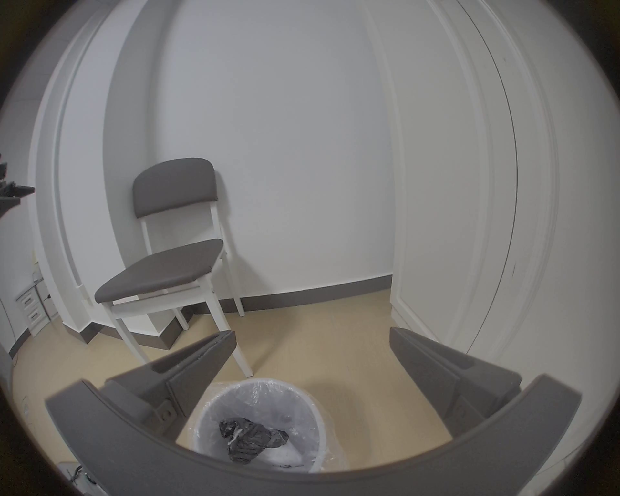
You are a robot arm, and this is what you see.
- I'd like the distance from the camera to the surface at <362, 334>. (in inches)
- approx. 24.7 inches
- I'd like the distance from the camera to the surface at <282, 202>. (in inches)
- approx. 27.6 inches
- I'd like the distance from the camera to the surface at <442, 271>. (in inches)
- approx. 13.9 inches
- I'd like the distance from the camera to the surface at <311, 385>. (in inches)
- approx. 17.6 inches
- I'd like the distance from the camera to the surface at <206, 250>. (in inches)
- approx. 17.8 inches
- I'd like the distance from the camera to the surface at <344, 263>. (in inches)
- approx. 32.3 inches
